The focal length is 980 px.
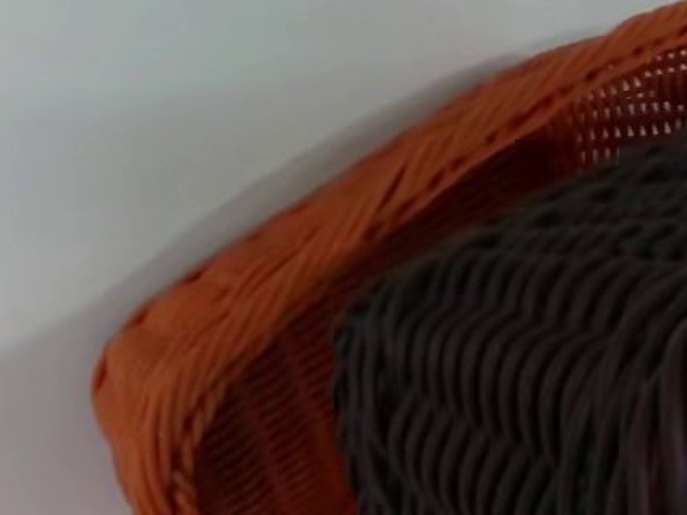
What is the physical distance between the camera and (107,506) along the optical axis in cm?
33.1

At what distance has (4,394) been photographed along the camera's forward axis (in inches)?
11.70

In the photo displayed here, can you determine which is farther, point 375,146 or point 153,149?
point 375,146

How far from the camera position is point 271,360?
1.187 ft

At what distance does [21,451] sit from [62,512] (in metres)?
0.028

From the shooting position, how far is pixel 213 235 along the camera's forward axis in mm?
334

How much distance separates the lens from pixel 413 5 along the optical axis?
370mm

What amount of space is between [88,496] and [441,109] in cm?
18.7

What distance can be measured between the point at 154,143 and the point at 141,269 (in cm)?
4.2

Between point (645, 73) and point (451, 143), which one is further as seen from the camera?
point (645, 73)

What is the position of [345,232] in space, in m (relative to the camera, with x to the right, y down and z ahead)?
(0.001, -0.007, 0.262)

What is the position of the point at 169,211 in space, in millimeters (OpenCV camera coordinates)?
(-57, -15, 320)

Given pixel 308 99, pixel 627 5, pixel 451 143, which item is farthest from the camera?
pixel 627 5

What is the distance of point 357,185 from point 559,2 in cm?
18.4

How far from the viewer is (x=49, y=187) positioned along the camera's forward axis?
29.0 centimetres

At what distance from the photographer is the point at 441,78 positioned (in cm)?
38.9

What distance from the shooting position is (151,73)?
0.303 metres

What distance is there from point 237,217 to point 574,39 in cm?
19.1

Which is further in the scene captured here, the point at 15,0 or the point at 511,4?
the point at 511,4

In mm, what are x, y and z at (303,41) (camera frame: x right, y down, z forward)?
(-14, -76, 339)

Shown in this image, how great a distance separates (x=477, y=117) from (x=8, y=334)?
0.155 m

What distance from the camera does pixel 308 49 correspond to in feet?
1.121

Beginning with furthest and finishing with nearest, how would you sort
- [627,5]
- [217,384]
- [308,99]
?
[627,5], [308,99], [217,384]
